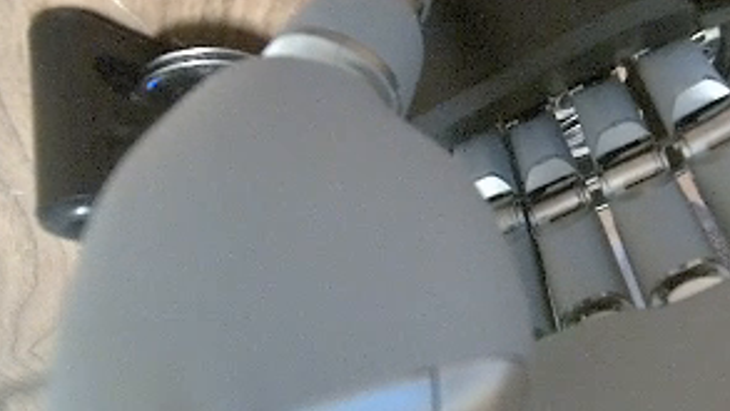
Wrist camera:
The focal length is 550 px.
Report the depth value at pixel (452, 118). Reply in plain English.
The distance from the camera to pixel (452, 118) is 12.1 centimetres.
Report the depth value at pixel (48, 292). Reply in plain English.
The distance from the camera to pixel (48, 292) is 31.9 centimetres.
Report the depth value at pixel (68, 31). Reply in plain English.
The distance from the camera to pixel (68, 31) is 13.9 centimetres.
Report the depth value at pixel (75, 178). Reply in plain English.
The distance from the camera to pixel (75, 178) is 12.6 centimetres.
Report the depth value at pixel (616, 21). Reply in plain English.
The distance from the camera to pixel (616, 21) is 10.0 centimetres.
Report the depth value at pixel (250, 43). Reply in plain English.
The distance from the camera to pixel (250, 43) is 16.9 centimetres.
